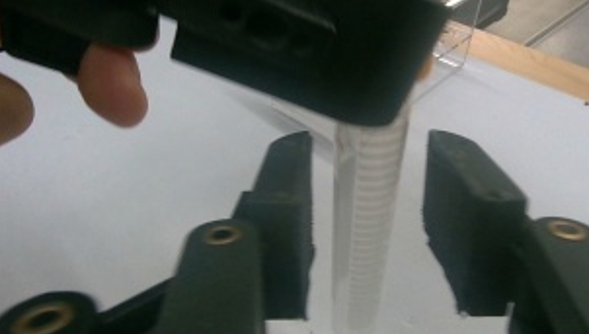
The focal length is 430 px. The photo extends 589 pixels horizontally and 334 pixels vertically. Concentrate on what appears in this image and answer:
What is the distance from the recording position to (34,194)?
0.27m

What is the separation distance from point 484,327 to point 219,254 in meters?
0.17

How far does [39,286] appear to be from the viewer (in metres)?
0.22

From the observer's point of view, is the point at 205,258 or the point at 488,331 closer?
the point at 205,258

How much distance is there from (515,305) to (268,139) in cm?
23.4

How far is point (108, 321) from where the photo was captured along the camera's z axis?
6.7 centimetres

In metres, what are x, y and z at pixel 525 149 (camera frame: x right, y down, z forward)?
(0.159, -0.012, 0.277)

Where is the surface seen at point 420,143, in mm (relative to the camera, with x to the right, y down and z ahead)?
(87, -16, 285)

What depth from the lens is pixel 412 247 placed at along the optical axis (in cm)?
22.5

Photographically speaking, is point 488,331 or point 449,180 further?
point 488,331

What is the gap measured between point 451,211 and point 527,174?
21.2 centimetres

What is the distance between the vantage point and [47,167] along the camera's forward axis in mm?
282

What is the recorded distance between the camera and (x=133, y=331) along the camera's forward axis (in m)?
0.07

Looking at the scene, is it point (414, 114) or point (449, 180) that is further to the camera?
point (414, 114)

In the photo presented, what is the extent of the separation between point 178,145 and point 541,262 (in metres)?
0.26

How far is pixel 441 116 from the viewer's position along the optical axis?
0.31 metres

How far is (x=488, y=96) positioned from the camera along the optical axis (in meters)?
0.32

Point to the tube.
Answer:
(367,221)
